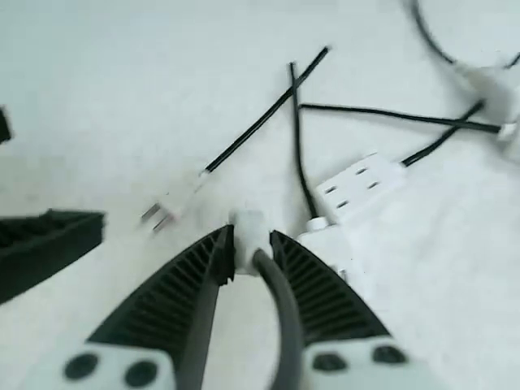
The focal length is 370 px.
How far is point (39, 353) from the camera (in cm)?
22.7
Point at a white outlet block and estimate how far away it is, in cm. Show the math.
Location: (351, 194)
Endpoints: (324, 211), (401, 165)
Apparent size = √((401 − 324)² + (211 − 165)²) = 90 px
Physical size ≈ 5.5 cm
Distance = focal length × physical size ÷ apparent size = 370 × 5.5 ÷ 90 = 22.6 cm
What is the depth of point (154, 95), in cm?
32.9
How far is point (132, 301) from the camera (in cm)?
9.5
